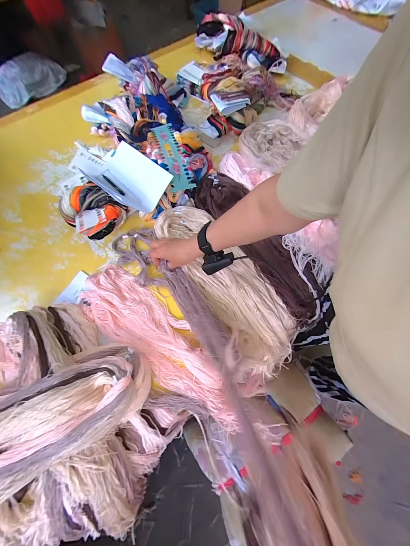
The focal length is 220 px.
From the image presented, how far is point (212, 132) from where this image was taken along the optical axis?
770mm

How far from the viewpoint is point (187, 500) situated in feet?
2.92

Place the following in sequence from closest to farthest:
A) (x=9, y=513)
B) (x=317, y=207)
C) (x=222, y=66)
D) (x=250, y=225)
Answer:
(x=317, y=207) < (x=250, y=225) < (x=9, y=513) < (x=222, y=66)

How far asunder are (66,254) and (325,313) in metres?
0.71

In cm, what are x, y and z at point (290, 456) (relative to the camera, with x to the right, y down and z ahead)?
(17.1, 36.5, 43.2)

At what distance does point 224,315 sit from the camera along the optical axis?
0.50 m

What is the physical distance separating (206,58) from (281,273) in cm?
114.2

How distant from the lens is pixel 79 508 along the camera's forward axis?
1.206 feet

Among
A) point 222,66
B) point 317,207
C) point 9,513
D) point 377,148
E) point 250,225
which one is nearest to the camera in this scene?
point 377,148

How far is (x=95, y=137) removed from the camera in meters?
0.80

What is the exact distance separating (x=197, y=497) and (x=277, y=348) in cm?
87.5

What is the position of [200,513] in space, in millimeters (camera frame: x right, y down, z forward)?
(-16, 964, 870)

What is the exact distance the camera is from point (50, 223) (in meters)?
0.67

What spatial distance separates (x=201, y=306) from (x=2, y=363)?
0.45 meters

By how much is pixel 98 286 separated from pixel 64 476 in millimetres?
366

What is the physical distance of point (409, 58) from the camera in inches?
4.95

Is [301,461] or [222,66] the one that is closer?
[301,461]

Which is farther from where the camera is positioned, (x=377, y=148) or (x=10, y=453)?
(x=10, y=453)

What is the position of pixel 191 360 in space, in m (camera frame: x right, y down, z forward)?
(-0.028, 0.189, 0.471)

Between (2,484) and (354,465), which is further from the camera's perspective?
(354,465)

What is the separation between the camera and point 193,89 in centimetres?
90.7

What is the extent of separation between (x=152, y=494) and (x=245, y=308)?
0.97 m

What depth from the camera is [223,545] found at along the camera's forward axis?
0.83 m
